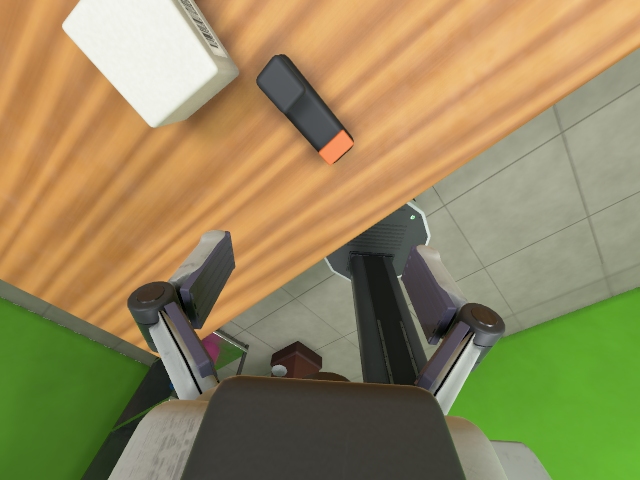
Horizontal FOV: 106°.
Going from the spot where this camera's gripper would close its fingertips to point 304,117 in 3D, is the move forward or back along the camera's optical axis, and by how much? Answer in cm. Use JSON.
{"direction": "forward", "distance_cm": 21.7}

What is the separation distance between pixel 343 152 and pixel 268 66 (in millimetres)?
146

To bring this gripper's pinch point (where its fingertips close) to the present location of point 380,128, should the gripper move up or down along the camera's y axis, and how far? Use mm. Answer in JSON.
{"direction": "up", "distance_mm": 186}

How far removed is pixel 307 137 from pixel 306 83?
2.73 inches

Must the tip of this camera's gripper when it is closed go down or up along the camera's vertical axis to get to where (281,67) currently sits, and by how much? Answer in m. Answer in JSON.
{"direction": "up", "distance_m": 0.221}

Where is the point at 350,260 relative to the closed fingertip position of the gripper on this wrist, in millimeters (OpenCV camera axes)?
(162, 100, 1150)

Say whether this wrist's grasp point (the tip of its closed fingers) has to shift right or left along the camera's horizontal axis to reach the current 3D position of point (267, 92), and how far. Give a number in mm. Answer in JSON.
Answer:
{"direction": "left", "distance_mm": 68}

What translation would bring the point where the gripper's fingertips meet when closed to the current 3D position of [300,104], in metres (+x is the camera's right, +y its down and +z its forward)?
(-0.028, -0.201, 0.208)

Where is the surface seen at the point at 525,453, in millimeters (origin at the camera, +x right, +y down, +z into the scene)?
(379, 394, 447)

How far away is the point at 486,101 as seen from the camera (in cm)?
36.2

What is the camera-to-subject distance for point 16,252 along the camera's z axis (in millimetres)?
543

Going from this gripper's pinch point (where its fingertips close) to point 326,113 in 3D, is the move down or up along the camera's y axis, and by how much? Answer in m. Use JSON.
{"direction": "up", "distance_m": 0.191}

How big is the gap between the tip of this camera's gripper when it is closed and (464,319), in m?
0.074

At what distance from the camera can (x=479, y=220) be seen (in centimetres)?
144.3

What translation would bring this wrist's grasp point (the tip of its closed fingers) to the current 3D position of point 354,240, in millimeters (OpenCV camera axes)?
(176, -6, 1104)

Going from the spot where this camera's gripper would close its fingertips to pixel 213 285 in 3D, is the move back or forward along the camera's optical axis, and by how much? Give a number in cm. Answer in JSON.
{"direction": "back", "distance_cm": 2.4}

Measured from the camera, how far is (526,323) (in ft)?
6.331

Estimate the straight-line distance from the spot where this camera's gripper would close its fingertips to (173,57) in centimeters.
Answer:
29.8

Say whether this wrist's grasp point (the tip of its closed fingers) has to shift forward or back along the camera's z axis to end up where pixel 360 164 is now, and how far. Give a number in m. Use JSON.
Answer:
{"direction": "forward", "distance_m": 0.281}

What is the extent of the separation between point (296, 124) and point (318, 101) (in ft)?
0.145
